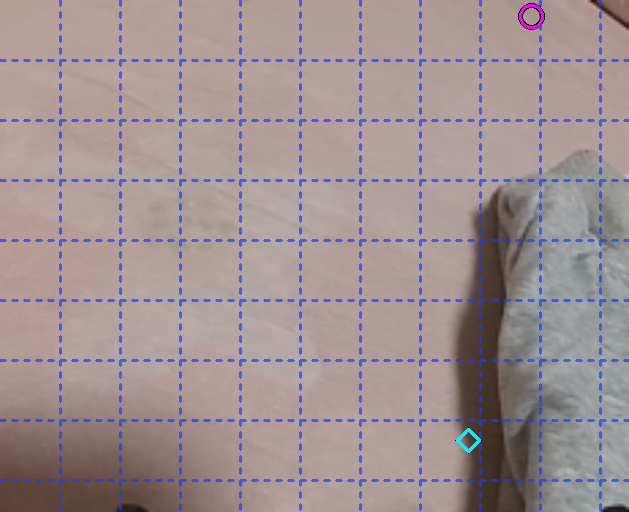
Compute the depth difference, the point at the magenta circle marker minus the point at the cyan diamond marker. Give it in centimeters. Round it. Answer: 25 centimetres.
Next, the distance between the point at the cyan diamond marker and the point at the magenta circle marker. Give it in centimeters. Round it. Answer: 40 centimetres.
